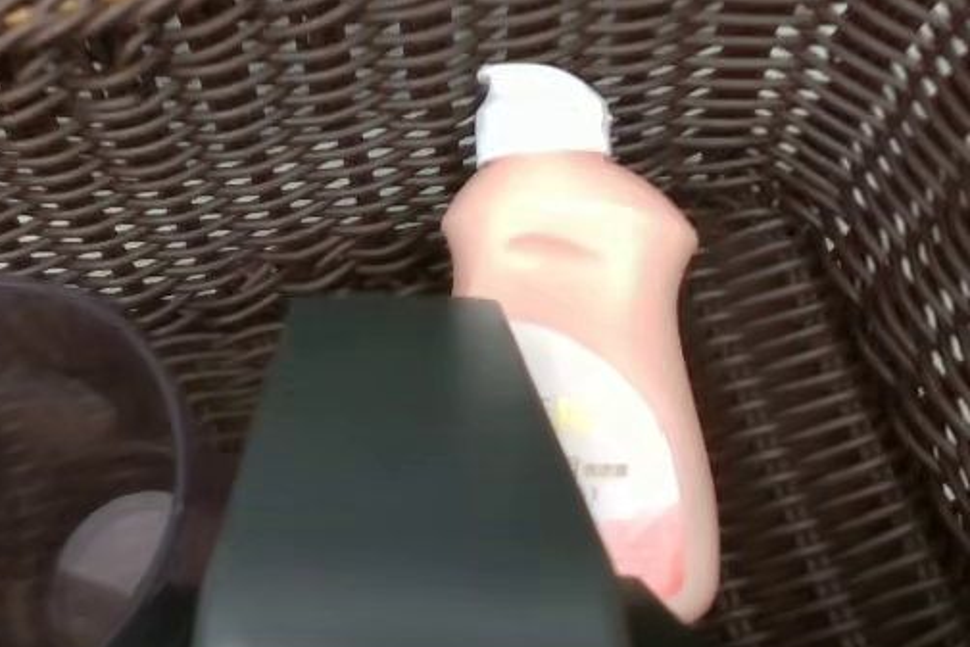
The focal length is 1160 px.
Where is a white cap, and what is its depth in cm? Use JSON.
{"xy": [536, 110], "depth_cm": 24.5}
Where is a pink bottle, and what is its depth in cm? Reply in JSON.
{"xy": [561, 235], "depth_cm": 23.5}
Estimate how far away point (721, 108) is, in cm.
27.9
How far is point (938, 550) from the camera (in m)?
0.258
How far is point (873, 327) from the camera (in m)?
0.271
